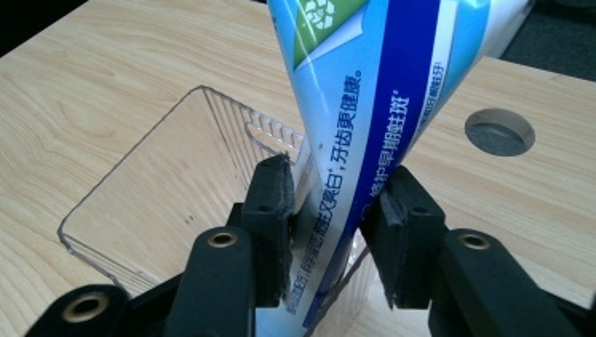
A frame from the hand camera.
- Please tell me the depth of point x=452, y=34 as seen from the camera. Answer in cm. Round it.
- Approx. 6 centimeters.
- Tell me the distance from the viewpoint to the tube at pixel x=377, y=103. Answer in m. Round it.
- Approx. 0.07 meters.
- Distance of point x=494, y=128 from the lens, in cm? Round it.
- Approx. 28 centimeters.
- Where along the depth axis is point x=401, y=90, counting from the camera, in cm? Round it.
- Approx. 7 centimeters.
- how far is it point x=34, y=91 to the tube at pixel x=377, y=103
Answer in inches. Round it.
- Approx. 18 inches.
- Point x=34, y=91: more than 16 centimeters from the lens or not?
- Yes.
